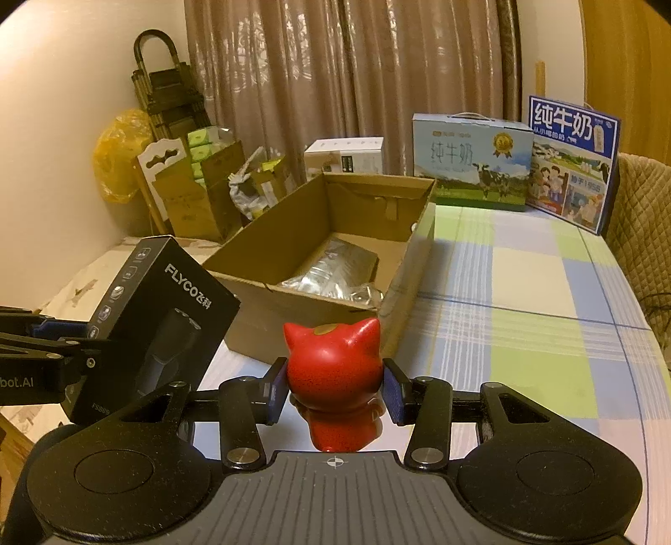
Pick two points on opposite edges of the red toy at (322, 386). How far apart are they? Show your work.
Actual size: about 3.6 cm
Opposite edges: (290, 389), (380, 383)
Apparent size = sqrt((380 - 290)^2 + (389 - 383)^2) = 90 px
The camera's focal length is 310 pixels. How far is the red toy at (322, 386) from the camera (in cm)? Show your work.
Distance = focal length * actual size / apparent size = 310 * 3.6 / 90 = 12.4 cm
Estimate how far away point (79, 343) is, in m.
0.121
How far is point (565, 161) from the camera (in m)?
0.512
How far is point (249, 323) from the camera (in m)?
0.332
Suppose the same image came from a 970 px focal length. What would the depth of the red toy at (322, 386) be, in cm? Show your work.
Distance = focal length * actual size / apparent size = 970 * 3.6 / 90 = 38.8 cm
